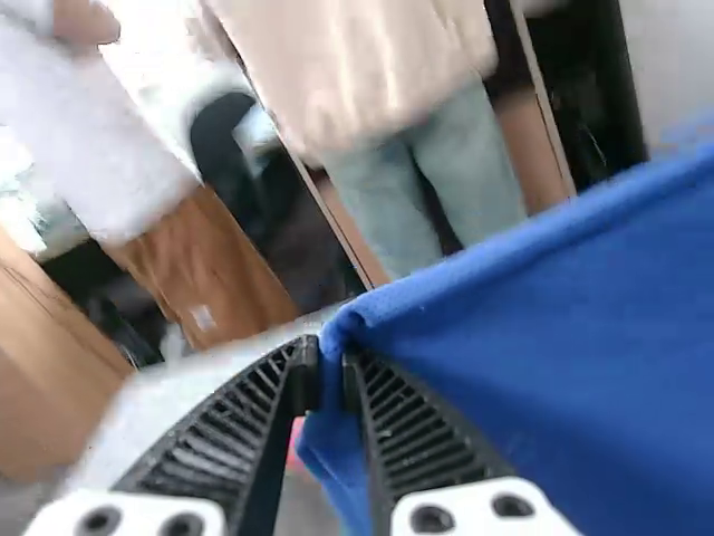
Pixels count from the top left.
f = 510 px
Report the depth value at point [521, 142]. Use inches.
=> 41.1 inches
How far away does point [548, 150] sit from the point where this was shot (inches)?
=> 41.0 inches
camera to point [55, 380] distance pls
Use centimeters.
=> 170.3 centimeters
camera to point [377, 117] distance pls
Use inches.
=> 33.1 inches
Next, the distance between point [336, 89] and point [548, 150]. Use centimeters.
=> 47.8 centimeters
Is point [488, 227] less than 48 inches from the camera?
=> yep
